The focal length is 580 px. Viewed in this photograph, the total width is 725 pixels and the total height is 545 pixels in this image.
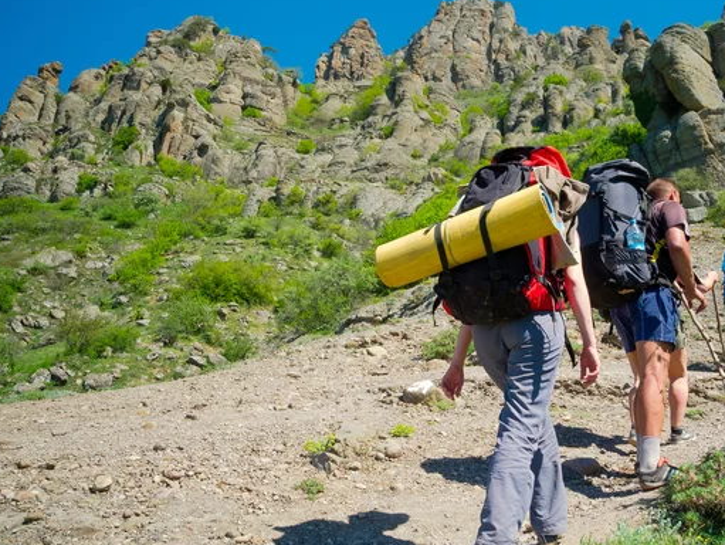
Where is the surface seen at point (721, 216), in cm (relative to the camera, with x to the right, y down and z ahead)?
(1105, -173, 1761)

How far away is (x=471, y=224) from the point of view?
8.46 feet

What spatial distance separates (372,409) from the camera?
18.6 ft

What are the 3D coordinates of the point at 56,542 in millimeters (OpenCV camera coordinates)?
(-1796, 1585, 3504)

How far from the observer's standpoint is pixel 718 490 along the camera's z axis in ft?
8.90

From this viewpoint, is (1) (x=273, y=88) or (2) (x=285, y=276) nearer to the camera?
(2) (x=285, y=276)

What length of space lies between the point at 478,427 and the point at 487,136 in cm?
5234

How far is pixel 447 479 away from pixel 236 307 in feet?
64.4

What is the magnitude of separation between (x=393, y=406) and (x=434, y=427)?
60 centimetres

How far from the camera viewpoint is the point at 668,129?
27188 millimetres

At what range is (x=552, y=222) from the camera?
7.94 feet

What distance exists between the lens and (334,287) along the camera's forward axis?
17.7 m

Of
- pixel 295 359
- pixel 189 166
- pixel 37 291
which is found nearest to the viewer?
pixel 295 359

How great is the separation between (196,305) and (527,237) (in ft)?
61.5

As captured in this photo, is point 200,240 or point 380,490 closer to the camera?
point 380,490

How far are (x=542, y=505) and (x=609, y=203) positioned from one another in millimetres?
1961

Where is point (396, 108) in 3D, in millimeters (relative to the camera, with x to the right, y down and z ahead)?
(3788, -18175, 64341)

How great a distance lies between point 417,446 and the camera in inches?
188

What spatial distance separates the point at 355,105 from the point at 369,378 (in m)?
75.3

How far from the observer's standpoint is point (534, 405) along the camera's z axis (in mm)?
2594

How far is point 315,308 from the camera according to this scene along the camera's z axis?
17.3 meters

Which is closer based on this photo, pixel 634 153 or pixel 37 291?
pixel 37 291

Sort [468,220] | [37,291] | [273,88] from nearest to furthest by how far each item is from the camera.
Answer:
[468,220] < [37,291] < [273,88]
